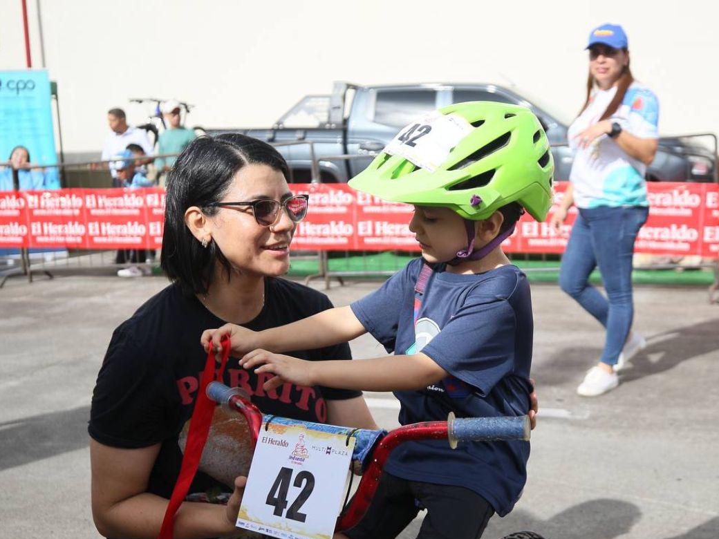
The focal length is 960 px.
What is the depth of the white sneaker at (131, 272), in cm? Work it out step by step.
Edge pixels: (116, 273), (142, 270)
Real size across the view ≈ 32.0 cm
Size in pixels = √((142 − 116)² + (273 − 270)²) = 26 px
Distance = focal length × real size / size in pixels = 960 × 32.0 / 26 = 1181.5 cm
